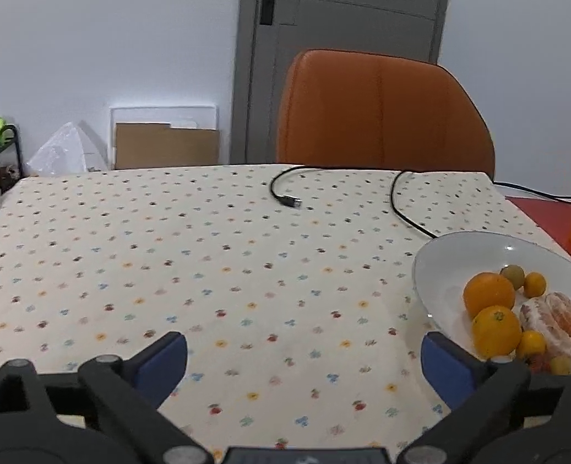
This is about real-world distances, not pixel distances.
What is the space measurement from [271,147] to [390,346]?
158.7cm

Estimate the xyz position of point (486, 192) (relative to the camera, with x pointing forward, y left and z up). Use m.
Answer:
(0.567, -0.303, 0.062)

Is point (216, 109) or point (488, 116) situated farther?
point (216, 109)

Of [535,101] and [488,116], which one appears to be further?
[488,116]

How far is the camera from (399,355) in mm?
278

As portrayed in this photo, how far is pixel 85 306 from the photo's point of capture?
0.969 feet

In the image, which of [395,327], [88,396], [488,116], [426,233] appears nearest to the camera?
[88,396]

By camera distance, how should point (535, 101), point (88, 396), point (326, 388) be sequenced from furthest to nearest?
1. point (535, 101)
2. point (326, 388)
3. point (88, 396)

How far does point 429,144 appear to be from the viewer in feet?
2.53

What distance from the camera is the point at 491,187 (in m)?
0.58

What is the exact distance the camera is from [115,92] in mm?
1573

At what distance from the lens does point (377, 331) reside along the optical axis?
0.980ft

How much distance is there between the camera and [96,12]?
4.548 feet

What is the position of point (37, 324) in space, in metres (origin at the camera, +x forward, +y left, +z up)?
(0.269, 0.193, -0.070)

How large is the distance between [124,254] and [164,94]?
1438 mm

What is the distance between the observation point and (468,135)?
29.71 inches

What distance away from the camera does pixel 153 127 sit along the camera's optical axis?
5.265 feet

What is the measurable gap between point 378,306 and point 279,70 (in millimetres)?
1497

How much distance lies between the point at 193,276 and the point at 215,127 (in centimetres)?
144.2

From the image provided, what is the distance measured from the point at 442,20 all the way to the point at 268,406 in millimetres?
1849

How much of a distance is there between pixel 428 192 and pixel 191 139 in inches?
51.35

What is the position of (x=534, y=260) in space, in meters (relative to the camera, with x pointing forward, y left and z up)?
(0.352, -0.247, -0.028)

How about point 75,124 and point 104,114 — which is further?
point 104,114
